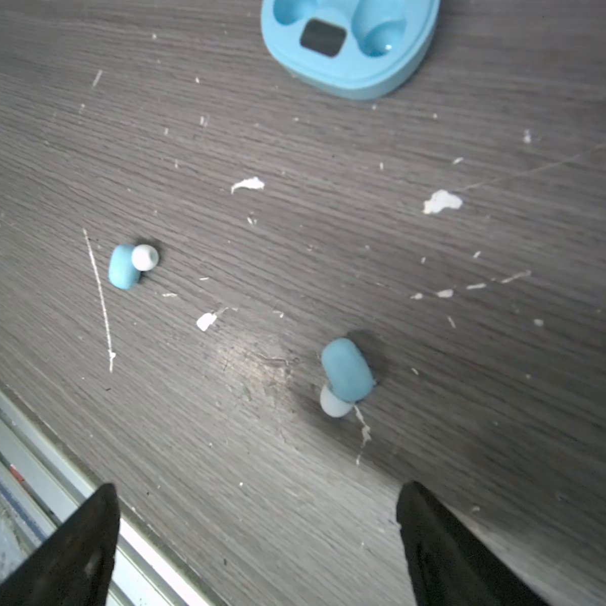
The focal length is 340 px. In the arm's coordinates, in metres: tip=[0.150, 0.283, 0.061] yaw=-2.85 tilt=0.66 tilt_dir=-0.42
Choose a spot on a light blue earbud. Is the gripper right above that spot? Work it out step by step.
Light blue earbud: at (347, 375)
Spot straight below the gripper: (320, 433)
Offset right in the picture ≈ 0.014 m
Offset up in the picture ≈ 0.027 m
Picture right, in the arm's axes = (cos(yaw), sin(yaw)) = (cos(-2.85), sin(-2.85)) = (-0.958, -0.287)
Picture up, in the arm's axes = (-sin(yaw), cos(yaw)) = (0.287, -0.958)
Move = offset right × picture right + offset up × picture up = 0.014 × (-0.958, -0.287) + 0.027 × (0.287, -0.958) = (-0.006, -0.030) m
Goal = tip + move = (0.150, 0.283) + (-0.006, -0.030) = (0.144, 0.253) m
Length of the move = √((-0.006)² + (-0.030)²) = 0.031 m
Lined up (within 0.02 m)? 0.031 ≥ 0.02, so no
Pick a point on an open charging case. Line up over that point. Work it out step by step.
Open charging case: at (349, 47)
Spot straight below the gripper: (320, 433)
Offset right in the picture ≈ 0.016 m
Offset up in the picture ≈ 0.127 m
Picture right, in the arm's axes = (cos(yaw), sin(yaw)) = (cos(-2.85), sin(-2.85)) = (-0.958, -0.287)
Picture up, in the arm's axes = (-sin(yaw), cos(yaw)) = (0.287, -0.958)
Move = offset right × picture right + offset up × picture up = 0.016 × (-0.958, -0.287) + 0.127 × (0.287, -0.958) = (0.021, -0.126) m
Goal = tip + move = (0.150, 0.283) + (0.021, -0.126) = (0.171, 0.157) m
Length of the move = √(0.021² + (-0.126)²) = 0.128 m
Lined up before moving (within 0.02 m)? 0.128 ≥ 0.02, so no
